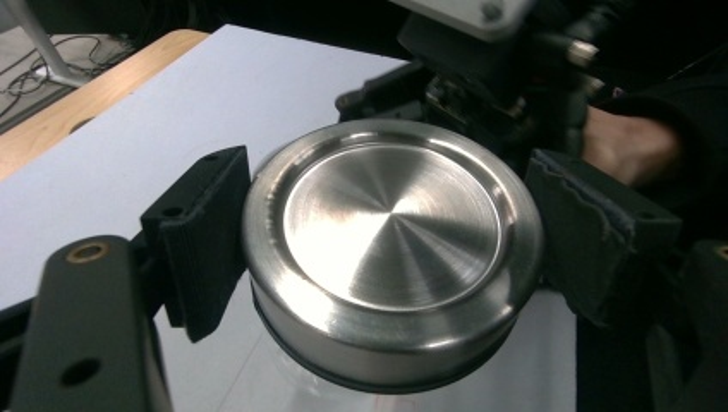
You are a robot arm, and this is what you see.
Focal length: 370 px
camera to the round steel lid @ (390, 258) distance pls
8.4cm

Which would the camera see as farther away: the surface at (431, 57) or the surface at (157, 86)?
the surface at (157, 86)

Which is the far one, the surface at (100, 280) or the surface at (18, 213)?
the surface at (18, 213)

